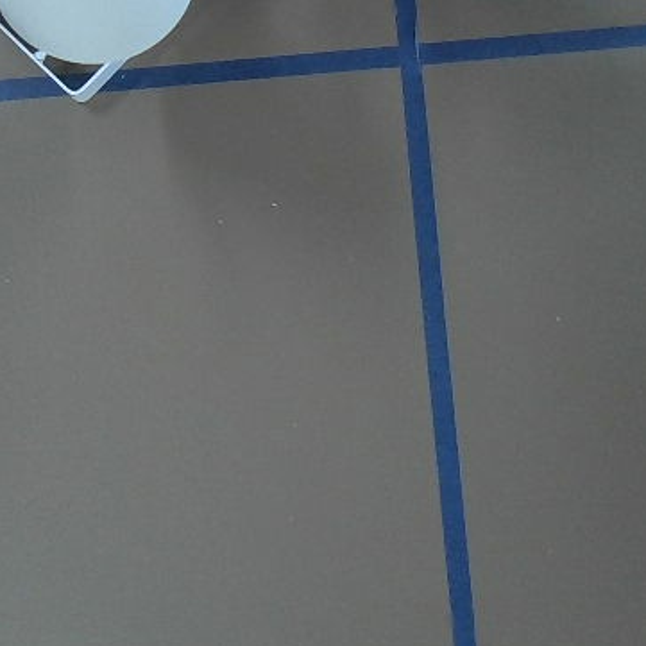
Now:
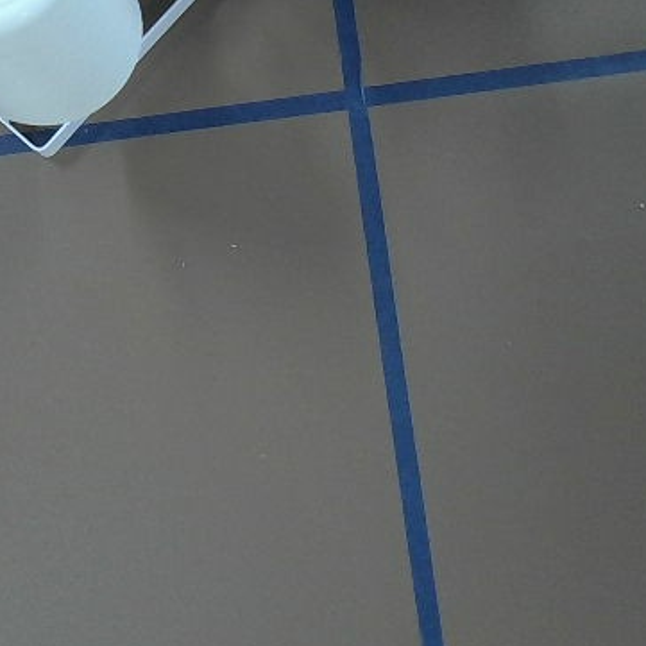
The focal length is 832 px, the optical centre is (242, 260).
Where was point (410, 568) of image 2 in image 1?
[443, 548]
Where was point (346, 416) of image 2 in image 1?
[384, 388]
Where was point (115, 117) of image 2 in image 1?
[154, 63]
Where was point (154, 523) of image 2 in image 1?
[179, 490]
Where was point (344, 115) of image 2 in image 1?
[396, 72]
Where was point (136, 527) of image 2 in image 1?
[160, 493]
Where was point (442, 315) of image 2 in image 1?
[490, 288]
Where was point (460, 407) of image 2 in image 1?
[504, 384]
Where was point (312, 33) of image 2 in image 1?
out of view
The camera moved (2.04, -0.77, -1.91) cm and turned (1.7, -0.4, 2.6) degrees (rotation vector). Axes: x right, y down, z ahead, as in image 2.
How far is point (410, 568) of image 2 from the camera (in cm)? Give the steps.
In image 1: (443, 548)
Lens distortion: small
With the camera's turn undone = (443, 548) rotated by (-1.7, 0.4, -2.6) degrees = (465, 567)
Disparity in x = 465 - 410 = 55 px
Pixels from centre = 465 - 242 = 223 px
Depth = (focal length * move right - pixels from centre * move ahead) / disparity = (832 * 2.04 - 223 * (-1.91)) / 55 = (1697.28 - (-425.93)) / 55 = 2123.21 / 55 = 38.6 cm
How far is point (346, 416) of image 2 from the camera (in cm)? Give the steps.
In image 1: (384, 388)
Lens distortion: small
With the camera's turn undone = (384, 388) rotated by (-1.7, 0.4, -2.6) degrees = (397, 407)
Disparity in x = 397 - 346 = 51 px
Pixels from centre = 397 - 242 = 155 px
Depth = (focal length * move right - pixels from centre * move ahead) / disparity = (832 * 2.04 - 155 * (-1.91)) / 51 = (1697.28 - (-296.05)) / 51 = 1993.33 / 51 = 39.1 cm
